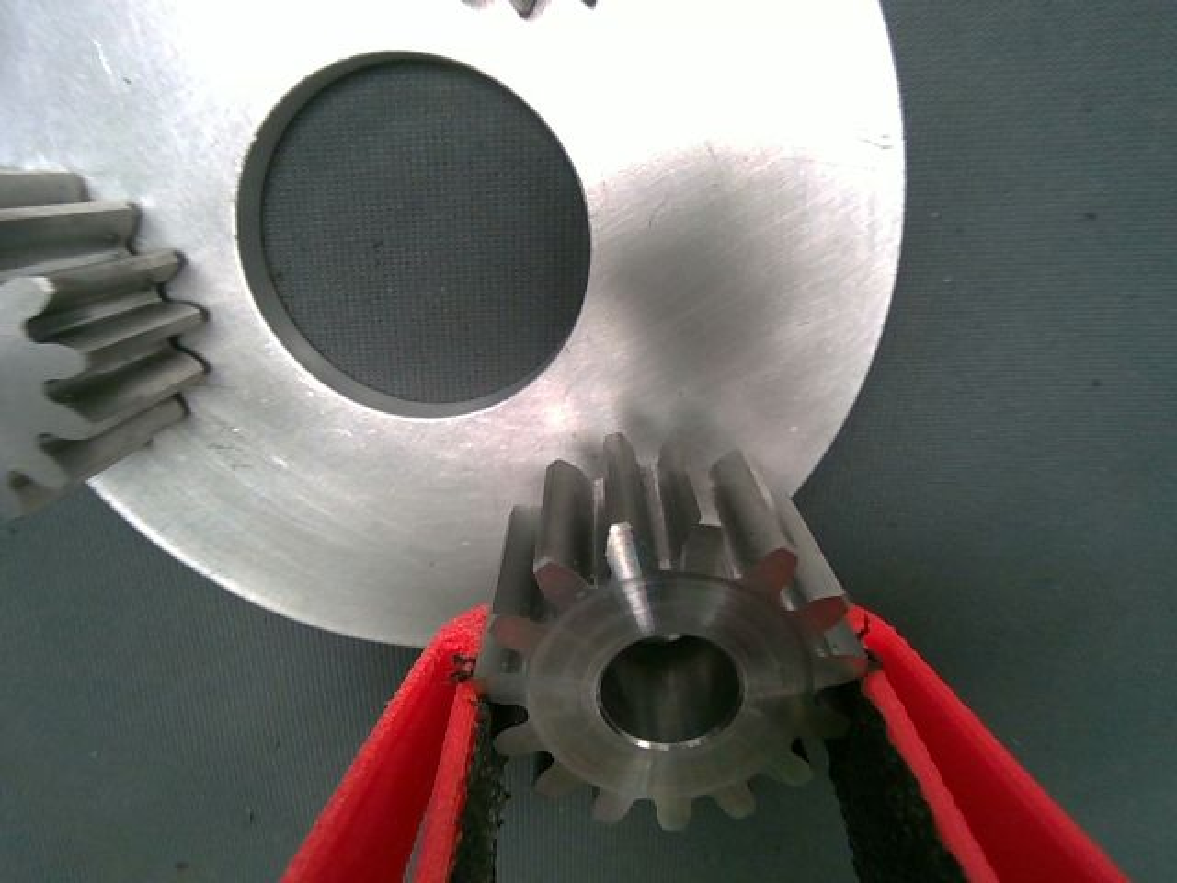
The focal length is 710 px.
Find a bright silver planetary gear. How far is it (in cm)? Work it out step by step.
Location: (622, 598)
Opposite edges: (495, 598), (858, 677)
Size in the image = √((858 - 495)² + (677 - 598)²) = 371 px
Physical size ≈ 4.0 cm
Depth = focal length · physical size / size in the image = 710 · 4.0 / 371 = 7.7 cm
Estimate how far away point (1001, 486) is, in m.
0.117
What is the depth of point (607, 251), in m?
0.097
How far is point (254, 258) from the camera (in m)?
0.102
